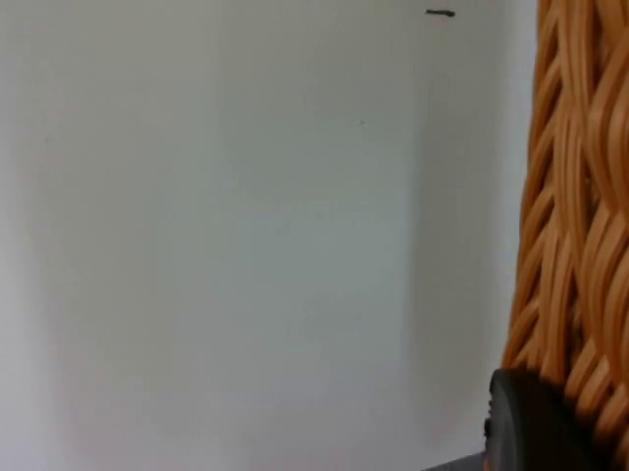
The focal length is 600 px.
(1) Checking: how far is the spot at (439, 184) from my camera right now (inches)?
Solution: 11.2 inches
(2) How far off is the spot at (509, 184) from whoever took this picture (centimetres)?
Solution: 30.3 centimetres
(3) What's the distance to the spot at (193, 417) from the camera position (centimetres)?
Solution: 26.9 centimetres
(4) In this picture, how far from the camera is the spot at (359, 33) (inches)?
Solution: 9.7 inches
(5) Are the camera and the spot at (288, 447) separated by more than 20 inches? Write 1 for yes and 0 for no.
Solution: 0
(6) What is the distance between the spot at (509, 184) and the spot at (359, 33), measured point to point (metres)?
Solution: 0.112 metres
